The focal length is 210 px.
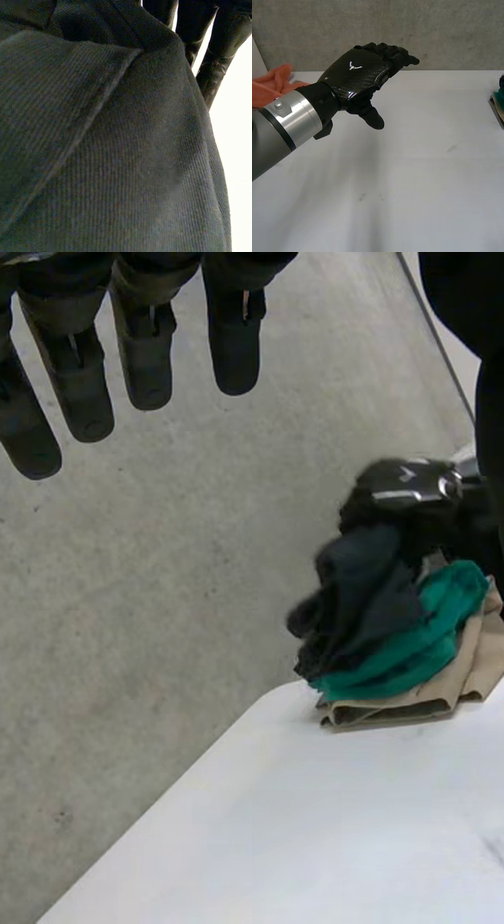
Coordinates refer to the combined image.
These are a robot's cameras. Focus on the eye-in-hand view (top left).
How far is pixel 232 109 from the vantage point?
1.581 feet

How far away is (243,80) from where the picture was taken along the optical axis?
496 millimetres

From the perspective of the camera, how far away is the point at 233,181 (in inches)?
17.29

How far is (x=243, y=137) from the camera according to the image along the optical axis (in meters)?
0.460

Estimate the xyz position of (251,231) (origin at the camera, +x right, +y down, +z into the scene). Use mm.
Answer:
(253, 212, 409)

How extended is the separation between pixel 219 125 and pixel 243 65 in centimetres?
17.1

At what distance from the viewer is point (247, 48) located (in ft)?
1.696

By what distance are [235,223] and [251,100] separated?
27.7cm

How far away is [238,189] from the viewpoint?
1.422 feet

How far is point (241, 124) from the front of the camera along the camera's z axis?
46.9cm

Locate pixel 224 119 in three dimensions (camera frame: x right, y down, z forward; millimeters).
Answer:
(230, -15, 478)

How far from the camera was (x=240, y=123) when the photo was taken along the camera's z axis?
0.470 m

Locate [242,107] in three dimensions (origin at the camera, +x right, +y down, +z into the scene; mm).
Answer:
(273, -44, 479)

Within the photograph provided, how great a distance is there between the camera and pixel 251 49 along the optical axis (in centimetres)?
51.5
